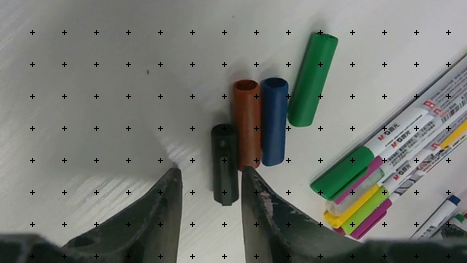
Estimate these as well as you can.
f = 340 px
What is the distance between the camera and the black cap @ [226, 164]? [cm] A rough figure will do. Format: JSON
{"result_cm": 15}
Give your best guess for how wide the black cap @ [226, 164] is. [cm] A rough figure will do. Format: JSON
{"result_cm": 1}
